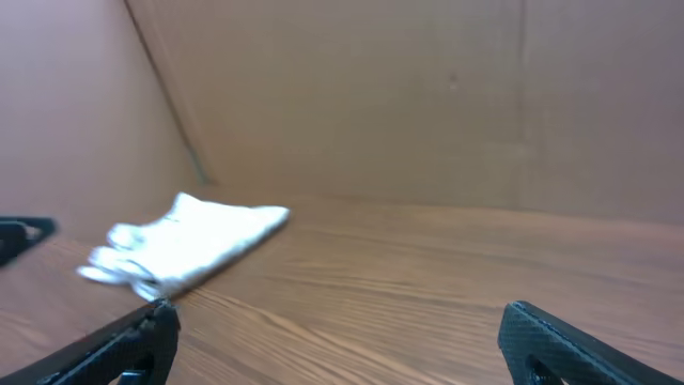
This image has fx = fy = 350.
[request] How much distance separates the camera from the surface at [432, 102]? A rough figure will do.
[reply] 597 mm.
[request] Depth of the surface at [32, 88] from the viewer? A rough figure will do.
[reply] 761 mm.
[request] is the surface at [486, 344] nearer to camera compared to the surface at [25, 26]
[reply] Yep.
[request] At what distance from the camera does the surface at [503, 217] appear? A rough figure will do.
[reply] 574 mm.
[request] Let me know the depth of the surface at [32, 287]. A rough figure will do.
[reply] 620 mm.
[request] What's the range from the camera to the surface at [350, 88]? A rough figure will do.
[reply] 671 mm.
